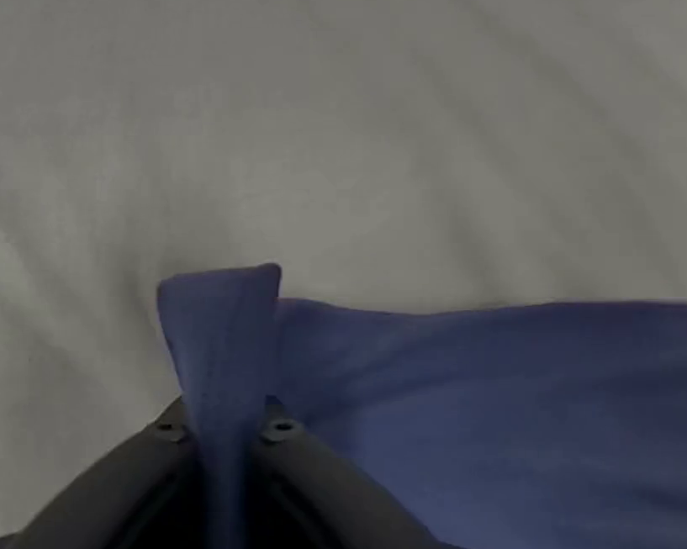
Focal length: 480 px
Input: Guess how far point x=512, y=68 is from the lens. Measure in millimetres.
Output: Approximately 291 millimetres
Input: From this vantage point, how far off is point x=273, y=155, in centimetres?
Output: Approximately 21.2 centimetres
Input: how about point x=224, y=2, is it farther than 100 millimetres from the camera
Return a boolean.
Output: True
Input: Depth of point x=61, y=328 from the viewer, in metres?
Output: Approximately 0.150 metres
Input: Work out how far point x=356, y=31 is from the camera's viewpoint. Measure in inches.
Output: Approximately 11.4 inches
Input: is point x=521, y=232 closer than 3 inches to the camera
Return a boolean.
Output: False
